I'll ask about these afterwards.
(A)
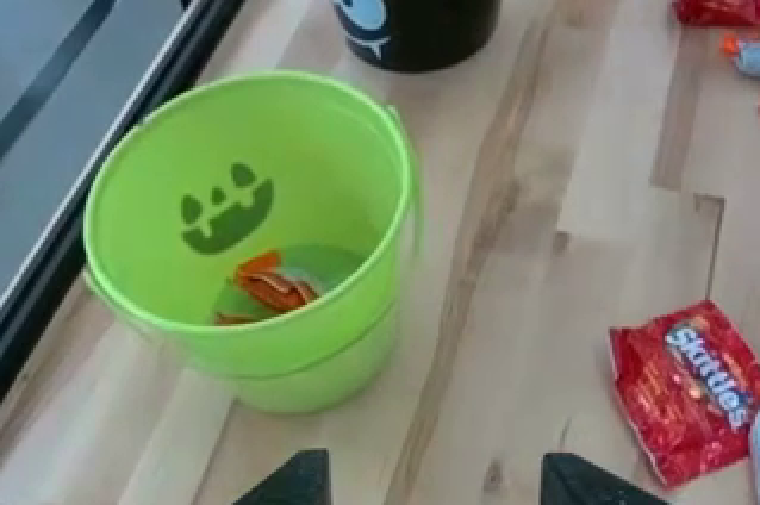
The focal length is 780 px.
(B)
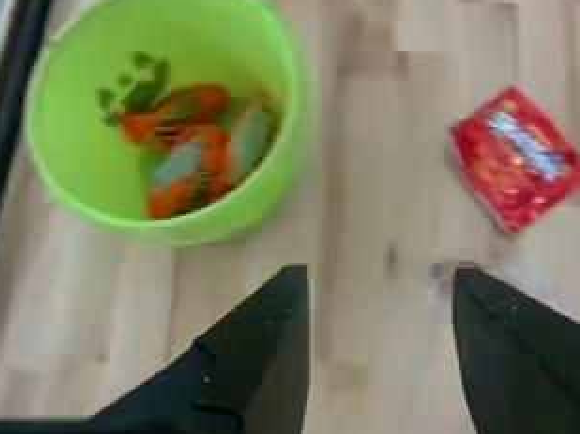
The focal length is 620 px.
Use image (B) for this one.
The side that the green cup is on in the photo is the left.
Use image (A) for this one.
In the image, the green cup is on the left.
